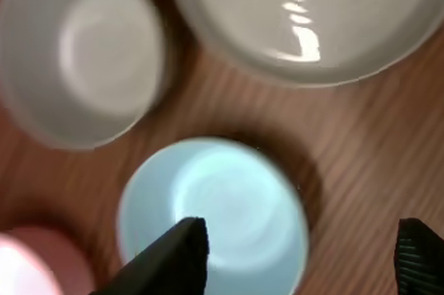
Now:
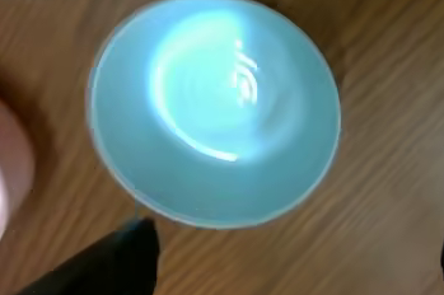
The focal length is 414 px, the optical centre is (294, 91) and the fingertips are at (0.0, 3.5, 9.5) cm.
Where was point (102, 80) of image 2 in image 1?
[130, 204]
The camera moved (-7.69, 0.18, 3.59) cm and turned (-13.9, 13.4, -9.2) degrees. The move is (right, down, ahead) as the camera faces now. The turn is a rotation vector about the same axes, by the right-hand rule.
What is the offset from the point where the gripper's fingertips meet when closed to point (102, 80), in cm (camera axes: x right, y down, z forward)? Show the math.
In image 1: (130, 204)
Lens distortion: small
Corrected for the turn = (130, 204) rotated by (13.9, -13.4, 9.2) degrees = (1, 70)
Parallax in x = 1 − 102 = -101 px
Pixels from centre = 1 − 294 = -293 px
Depth = (focal length × move right − pixels from centre × move ahead) ÷ parallax = (414 × (-7.69) − (-293) × 3.59) ÷ (-101) = (-3183.66 − (-1051.87)) ÷ (-101) = -2131.79 ÷ (-101) = 21.1 cm
Right of the camera = (x − centre x) × depth ÷ focal length = (102 − 294) × 21.1 ÷ 414 = -9.8 cm
Down from the camera = (y − centre y) × depth ÷ focal length = (80 − 91) × 21.1 ÷ 414 = -0.6 cm
Offset = (right, down, depth) − fingertips = (-9.8, -0.6, 21.1) − (0.0, 3.5, 9.5) = (-9.8, -4.1, 11.6) cm
Between the fingers? no
